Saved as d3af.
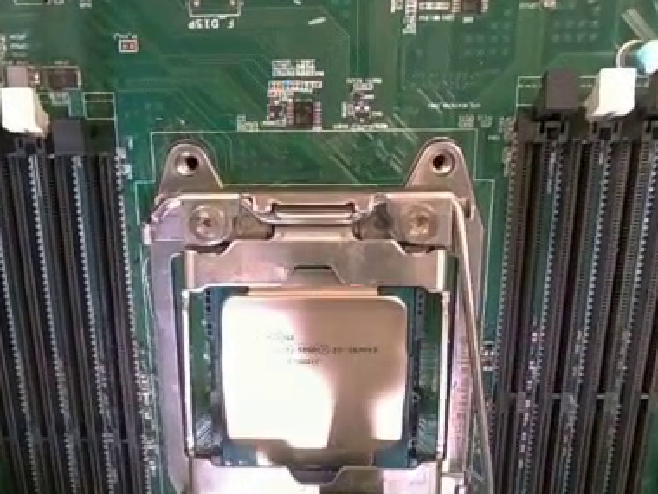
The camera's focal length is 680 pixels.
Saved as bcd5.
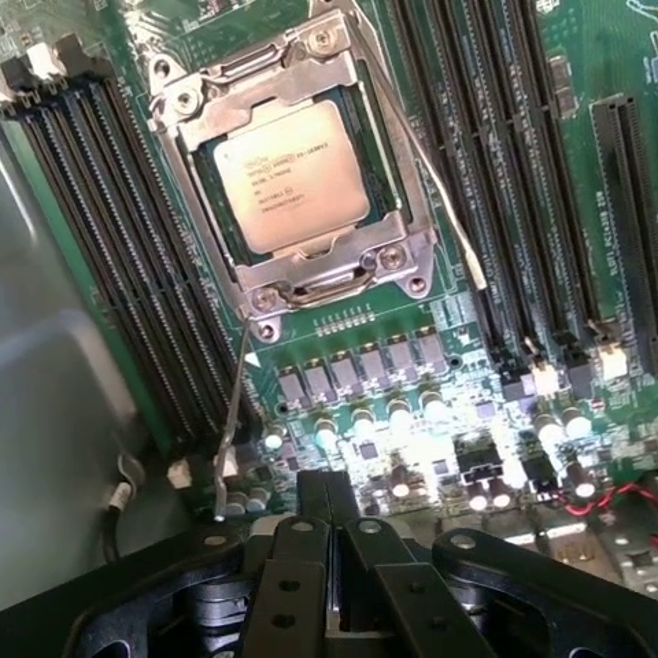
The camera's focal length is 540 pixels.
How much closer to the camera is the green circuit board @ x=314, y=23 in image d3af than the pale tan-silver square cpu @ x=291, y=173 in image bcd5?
2.9 cm

